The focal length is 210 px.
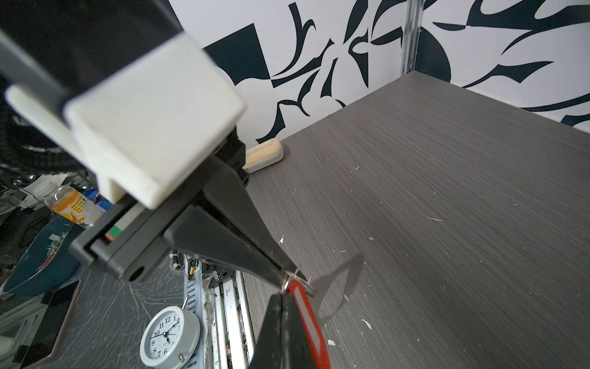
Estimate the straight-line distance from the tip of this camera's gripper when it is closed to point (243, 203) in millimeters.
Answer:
50

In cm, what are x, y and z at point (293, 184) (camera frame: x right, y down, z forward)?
(3.1, -0.5, 53.9)

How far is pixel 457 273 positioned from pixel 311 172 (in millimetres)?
341

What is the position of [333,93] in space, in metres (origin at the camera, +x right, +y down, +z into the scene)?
(0.182, -0.304, 0.719)

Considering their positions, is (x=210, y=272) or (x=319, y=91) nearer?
(x=210, y=272)

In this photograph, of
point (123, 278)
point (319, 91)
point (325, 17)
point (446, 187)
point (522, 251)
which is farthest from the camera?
point (319, 91)

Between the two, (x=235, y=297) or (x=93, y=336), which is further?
(x=93, y=336)

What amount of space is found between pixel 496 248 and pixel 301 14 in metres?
0.639

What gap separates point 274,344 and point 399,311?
13.01 inches

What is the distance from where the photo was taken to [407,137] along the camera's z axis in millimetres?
520

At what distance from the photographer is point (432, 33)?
2.014 feet

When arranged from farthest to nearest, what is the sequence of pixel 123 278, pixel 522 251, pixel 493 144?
pixel 493 144
pixel 522 251
pixel 123 278

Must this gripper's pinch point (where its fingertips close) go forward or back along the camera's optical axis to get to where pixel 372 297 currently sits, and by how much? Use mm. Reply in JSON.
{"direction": "forward", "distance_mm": 236}

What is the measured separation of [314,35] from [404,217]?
525 millimetres

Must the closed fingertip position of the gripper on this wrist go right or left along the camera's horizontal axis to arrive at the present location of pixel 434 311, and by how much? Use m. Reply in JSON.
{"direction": "right", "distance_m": 0.223}

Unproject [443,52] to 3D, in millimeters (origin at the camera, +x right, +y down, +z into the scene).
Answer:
(478, -369, 607)

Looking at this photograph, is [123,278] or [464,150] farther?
[464,150]

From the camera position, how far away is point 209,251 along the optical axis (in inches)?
4.09

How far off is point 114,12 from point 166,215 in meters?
0.078

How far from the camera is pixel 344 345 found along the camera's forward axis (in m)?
0.305

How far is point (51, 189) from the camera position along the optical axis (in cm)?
53.2

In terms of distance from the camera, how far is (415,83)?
65.3 centimetres

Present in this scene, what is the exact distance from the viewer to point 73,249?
9.0cm

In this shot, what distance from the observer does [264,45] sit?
0.571 m

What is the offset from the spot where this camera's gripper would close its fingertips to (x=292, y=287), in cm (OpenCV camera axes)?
(0.7, 0.3, 2.2)

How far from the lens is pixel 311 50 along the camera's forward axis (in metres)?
0.616

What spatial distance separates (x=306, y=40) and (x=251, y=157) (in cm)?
35.6
